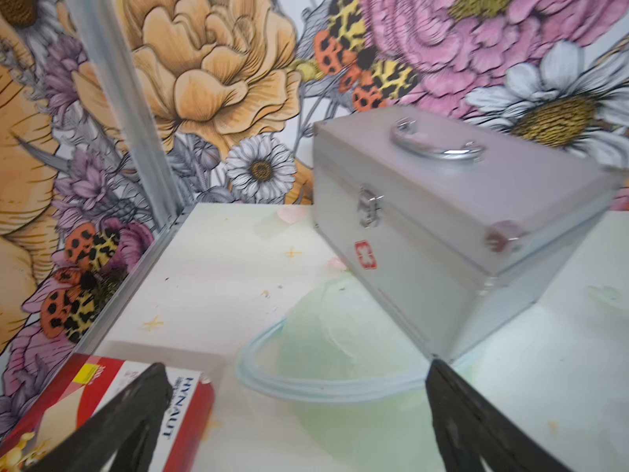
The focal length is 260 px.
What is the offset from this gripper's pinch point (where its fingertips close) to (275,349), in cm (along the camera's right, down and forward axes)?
(-3.8, 6.6, 19.2)

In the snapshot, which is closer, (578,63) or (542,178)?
(542,178)

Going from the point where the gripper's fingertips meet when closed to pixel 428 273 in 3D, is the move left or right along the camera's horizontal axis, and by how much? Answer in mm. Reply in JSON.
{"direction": "right", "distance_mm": 104}

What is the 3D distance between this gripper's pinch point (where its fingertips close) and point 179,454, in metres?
0.16

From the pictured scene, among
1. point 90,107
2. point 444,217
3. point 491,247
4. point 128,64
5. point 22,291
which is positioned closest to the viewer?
point 491,247

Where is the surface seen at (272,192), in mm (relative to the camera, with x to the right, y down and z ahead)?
(-82, -79, 503)

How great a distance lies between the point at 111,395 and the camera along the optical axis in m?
0.21

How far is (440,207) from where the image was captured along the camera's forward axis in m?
0.21

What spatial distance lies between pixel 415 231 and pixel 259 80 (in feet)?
1.02

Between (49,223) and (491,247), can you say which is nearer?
(491,247)

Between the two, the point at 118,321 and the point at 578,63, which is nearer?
the point at 118,321

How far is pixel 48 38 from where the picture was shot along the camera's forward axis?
0.927 ft

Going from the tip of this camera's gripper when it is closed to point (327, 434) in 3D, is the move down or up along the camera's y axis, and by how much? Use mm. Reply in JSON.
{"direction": "down", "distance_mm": 111}

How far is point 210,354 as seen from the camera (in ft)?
0.93

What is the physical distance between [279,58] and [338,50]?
0.08 metres

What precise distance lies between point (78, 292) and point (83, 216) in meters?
0.09

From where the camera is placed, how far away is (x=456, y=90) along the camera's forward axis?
0.38m

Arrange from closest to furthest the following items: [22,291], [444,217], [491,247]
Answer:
1. [491,247]
2. [444,217]
3. [22,291]

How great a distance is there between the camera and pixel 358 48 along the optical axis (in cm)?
35.6

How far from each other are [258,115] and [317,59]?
11.9 centimetres

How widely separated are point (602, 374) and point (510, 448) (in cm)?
31.3

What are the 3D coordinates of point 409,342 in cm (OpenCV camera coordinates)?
(10.1, 10.7, 29.3)

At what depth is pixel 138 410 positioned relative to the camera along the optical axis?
7.4 centimetres

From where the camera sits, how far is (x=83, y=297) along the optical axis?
33.9 centimetres

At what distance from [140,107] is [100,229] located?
0.19m

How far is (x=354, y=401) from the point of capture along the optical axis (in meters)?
0.25

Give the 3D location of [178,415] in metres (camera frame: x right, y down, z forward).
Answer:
(-0.103, 0.127, 0.199)
